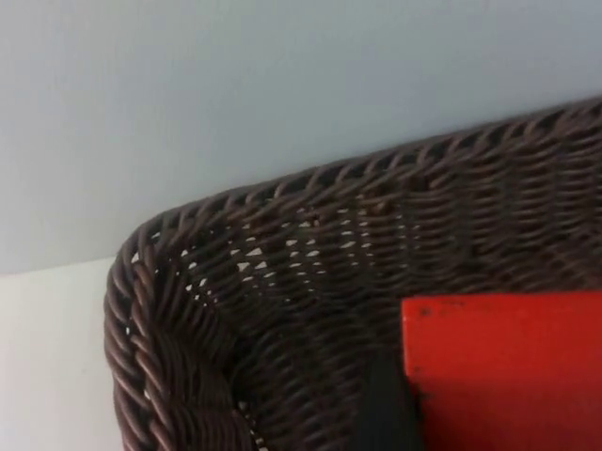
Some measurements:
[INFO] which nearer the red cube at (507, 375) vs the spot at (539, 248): the red cube at (507, 375)
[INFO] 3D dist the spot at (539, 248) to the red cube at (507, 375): 7.4 inches
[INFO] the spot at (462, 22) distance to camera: 7.9 inches
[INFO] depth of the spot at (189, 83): 7.8 inches
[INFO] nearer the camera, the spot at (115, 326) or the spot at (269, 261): the spot at (115, 326)
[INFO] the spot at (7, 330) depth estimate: 10.3 inches
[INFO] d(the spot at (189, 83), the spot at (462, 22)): 3.8 inches
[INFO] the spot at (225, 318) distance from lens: 9.2 inches
